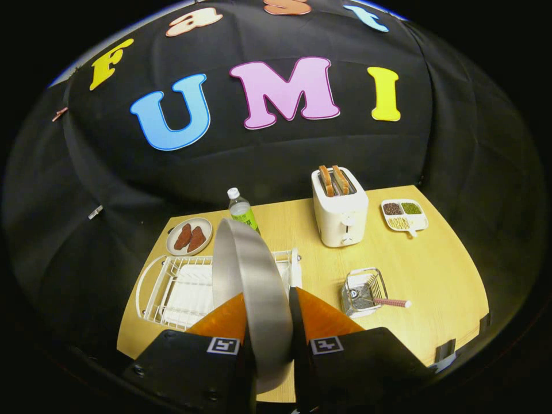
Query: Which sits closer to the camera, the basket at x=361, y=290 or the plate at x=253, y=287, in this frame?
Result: The plate.
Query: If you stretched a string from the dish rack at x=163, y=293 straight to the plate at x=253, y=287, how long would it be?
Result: Approximately 54.4 centimetres.
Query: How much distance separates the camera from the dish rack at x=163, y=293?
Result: Approximately 44.3 centimetres.
